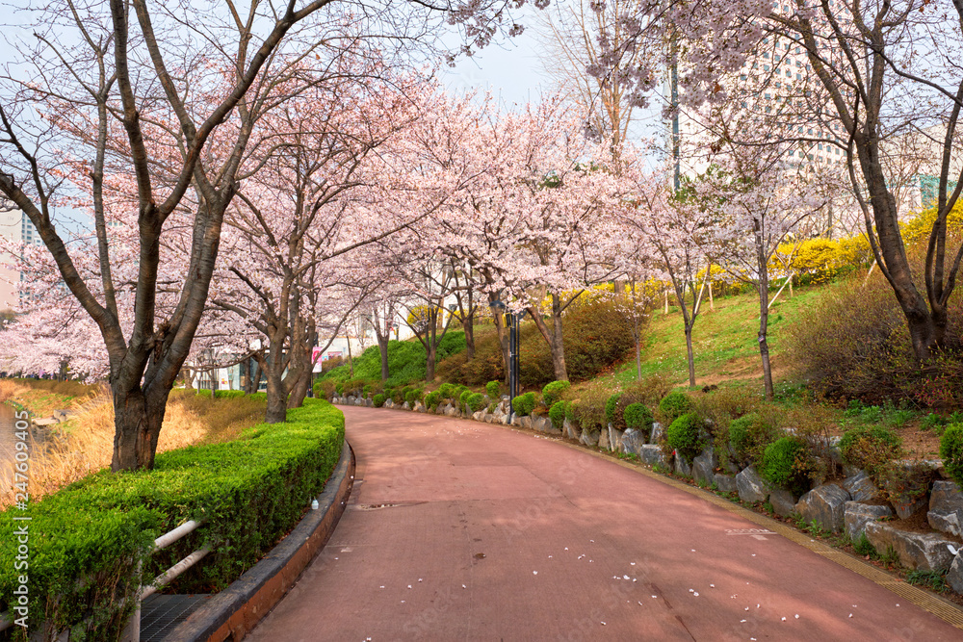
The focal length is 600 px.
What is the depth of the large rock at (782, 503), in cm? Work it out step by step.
Edges: (782, 489), (782, 516)
Actual size ≈ 30.6 cm
Apparent size = 516 - 489 = 27 px
Distance from the camera = focal length * actual size / apparent size = 600 * 30.6 / 27 = 680.0 cm
